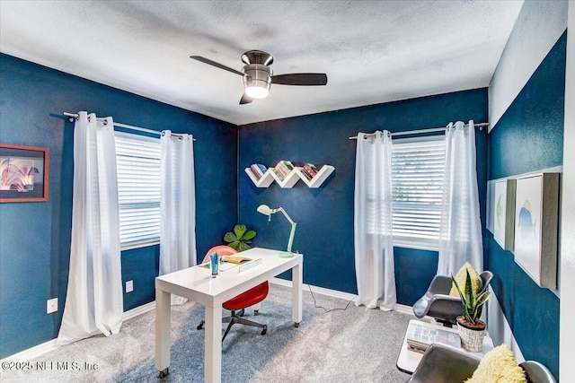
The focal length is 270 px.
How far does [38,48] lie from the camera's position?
6.71ft

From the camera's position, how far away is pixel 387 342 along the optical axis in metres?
2.50

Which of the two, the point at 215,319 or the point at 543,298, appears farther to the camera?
the point at 215,319

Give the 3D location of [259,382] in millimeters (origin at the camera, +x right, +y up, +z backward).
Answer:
(-208, -1406, -1973)

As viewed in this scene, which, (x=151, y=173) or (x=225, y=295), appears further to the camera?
(x=151, y=173)

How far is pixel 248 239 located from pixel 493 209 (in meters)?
3.05

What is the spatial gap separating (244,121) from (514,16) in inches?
131

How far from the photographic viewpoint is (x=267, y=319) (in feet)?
9.48

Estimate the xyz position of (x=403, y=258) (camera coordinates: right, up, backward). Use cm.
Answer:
(136, -79, -313)

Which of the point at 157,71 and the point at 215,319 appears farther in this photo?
the point at 157,71

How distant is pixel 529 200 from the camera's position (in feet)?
3.85

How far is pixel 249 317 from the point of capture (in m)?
2.94

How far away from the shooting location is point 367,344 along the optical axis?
2.46 meters

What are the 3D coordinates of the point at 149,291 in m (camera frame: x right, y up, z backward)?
(-1.62, -1.17, -3.16)

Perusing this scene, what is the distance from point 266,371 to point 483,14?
2.84 meters

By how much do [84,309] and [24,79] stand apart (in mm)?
2038

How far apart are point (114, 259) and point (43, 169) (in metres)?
1.00

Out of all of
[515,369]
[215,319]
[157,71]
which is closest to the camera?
[515,369]

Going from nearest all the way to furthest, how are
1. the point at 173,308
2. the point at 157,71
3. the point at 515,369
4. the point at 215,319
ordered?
the point at 515,369, the point at 215,319, the point at 157,71, the point at 173,308

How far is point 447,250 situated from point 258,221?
2.59 meters

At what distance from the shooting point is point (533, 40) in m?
1.30

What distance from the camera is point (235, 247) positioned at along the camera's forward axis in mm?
4023

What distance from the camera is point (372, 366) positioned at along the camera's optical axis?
2168 millimetres
